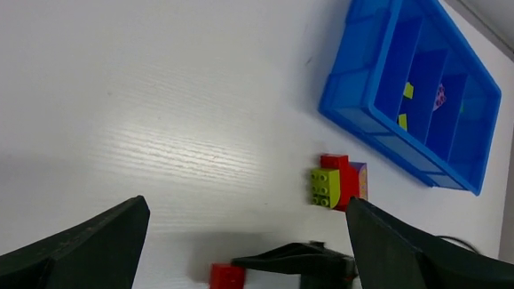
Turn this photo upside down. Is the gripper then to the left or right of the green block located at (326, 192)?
right

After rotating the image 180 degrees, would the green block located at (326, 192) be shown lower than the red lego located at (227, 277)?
yes

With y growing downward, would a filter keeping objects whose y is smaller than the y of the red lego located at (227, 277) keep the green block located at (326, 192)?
yes

